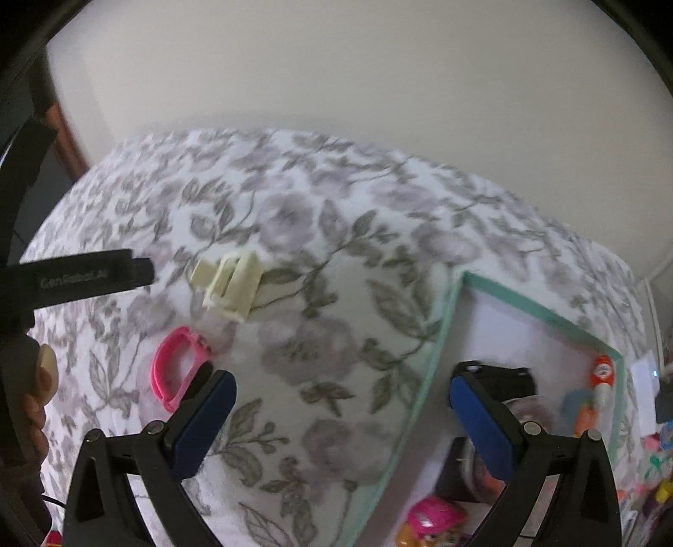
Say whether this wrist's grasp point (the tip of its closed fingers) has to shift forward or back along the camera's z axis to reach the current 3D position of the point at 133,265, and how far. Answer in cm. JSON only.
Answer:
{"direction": "back", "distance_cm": 3.8}

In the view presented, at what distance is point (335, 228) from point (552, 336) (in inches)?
9.25

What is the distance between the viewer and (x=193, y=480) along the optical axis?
0.13 m

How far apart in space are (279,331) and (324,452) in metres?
0.10

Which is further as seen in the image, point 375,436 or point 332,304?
point 332,304

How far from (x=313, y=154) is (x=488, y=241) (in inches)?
9.62

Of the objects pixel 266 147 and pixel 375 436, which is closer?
pixel 375 436

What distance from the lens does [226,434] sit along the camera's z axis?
0.15 m

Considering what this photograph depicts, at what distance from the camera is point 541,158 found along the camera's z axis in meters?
0.24

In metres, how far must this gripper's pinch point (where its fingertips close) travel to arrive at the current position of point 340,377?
0.05

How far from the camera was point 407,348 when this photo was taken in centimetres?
18.6

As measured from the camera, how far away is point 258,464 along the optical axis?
14.3cm

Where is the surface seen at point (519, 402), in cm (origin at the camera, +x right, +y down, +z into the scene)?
(9.9, 5.9, 11.0)

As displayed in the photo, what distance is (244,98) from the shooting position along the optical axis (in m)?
0.33

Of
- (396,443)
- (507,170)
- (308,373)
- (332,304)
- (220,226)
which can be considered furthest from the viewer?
(507,170)

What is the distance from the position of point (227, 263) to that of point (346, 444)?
163 mm

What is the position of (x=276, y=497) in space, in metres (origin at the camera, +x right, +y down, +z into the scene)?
(-0.044, 0.135, 0.132)

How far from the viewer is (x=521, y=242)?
241mm

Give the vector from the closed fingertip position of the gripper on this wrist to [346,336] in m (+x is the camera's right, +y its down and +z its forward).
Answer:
(0.003, -0.007, 0.061)

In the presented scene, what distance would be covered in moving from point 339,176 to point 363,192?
40 millimetres

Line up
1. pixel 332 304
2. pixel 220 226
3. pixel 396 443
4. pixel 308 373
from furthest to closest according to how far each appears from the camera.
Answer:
pixel 220 226 → pixel 332 304 → pixel 308 373 → pixel 396 443

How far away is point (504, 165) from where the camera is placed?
0.28 metres

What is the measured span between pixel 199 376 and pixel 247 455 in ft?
0.21

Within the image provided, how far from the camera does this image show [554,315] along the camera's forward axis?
0.17 m

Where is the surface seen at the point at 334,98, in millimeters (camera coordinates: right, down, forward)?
(-10, -289, 296)

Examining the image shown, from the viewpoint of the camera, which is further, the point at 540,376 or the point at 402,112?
the point at 402,112

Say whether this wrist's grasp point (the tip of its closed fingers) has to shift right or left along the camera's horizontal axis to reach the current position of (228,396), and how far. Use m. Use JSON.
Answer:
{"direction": "left", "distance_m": 0.048}
